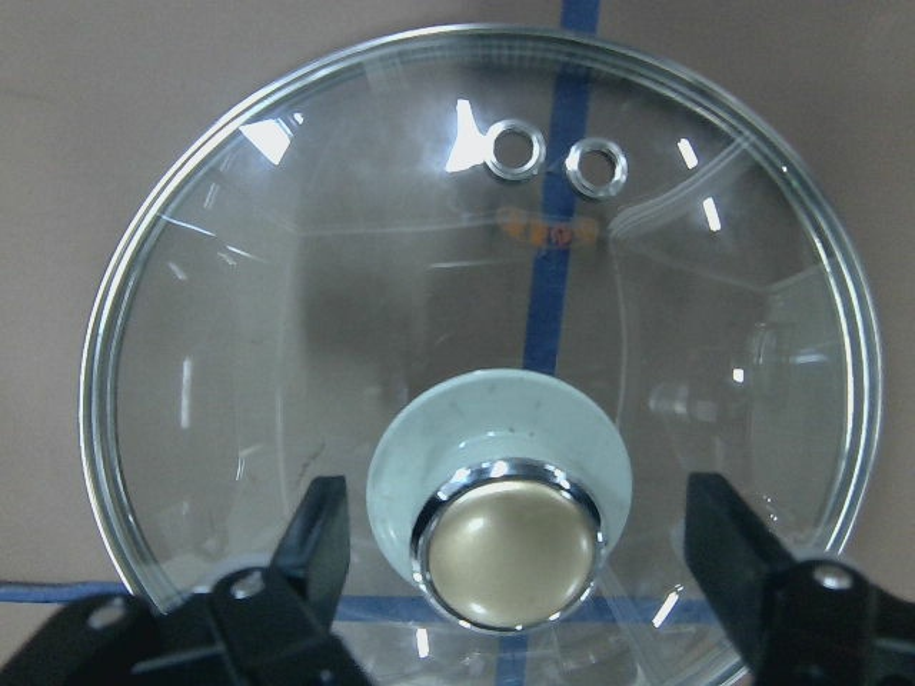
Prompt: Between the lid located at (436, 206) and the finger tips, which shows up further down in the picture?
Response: In the picture, the finger tips appear further down.

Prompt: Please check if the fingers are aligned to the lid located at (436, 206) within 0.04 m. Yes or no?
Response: No

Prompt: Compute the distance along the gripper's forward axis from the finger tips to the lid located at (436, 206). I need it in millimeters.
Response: Roughly 47 mm ahead of the tips.

